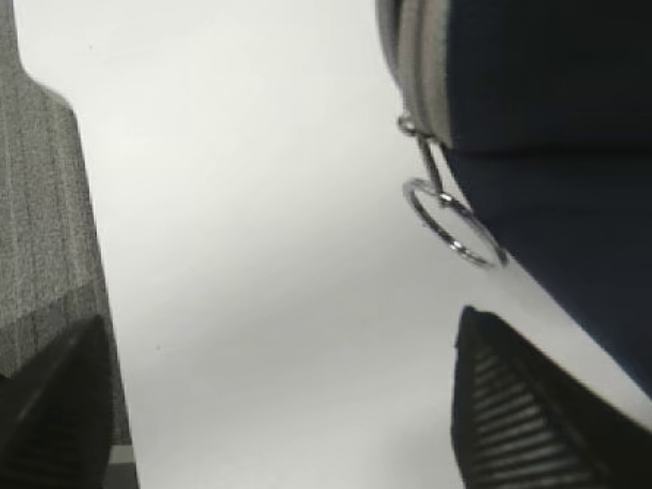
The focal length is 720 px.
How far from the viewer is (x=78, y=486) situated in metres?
0.101

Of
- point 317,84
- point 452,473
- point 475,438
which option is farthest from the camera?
point 317,84

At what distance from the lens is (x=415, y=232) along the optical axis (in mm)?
248

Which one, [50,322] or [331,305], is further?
[50,322]

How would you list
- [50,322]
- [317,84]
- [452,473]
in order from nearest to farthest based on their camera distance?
[452,473], [317,84], [50,322]

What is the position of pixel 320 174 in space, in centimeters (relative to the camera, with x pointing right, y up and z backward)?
(-0.2, 2.7, -27.3)

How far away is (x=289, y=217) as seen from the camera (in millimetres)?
268

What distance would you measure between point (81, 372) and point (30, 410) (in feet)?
0.047

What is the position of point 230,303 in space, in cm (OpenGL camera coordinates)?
(-3.4, -2.1, -25.7)

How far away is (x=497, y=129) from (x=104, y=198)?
0.210 metres

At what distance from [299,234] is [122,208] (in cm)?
8.4

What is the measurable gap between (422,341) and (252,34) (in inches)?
6.70

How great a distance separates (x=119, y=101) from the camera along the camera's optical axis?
330 millimetres

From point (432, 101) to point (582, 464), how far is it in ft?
0.227

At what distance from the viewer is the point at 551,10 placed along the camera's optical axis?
0.108 m

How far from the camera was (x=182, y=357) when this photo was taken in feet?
0.829

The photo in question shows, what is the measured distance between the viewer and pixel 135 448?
240mm

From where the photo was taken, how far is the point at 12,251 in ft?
4.542

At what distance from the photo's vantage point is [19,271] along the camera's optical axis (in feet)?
4.431

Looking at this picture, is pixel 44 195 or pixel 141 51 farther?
pixel 44 195

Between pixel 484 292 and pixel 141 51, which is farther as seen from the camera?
pixel 141 51

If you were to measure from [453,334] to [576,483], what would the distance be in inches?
5.93

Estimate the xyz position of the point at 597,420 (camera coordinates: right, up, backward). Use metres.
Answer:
(0.031, -0.020, -0.087)
